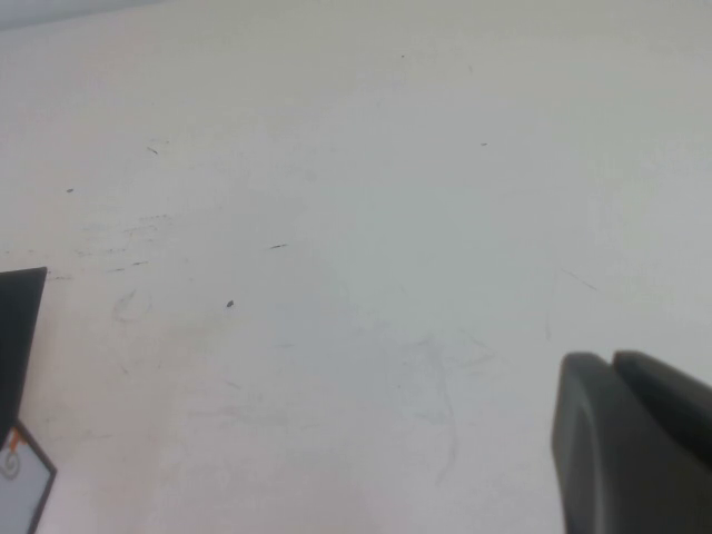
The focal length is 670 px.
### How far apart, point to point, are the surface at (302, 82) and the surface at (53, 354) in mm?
279 mm

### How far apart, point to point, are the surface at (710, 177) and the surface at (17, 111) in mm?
508 mm

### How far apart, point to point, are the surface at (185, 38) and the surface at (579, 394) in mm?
593 mm

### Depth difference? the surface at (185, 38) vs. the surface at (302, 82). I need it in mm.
103 mm

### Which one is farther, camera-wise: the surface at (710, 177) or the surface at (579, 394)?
the surface at (710, 177)

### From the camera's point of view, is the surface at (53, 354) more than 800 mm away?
no

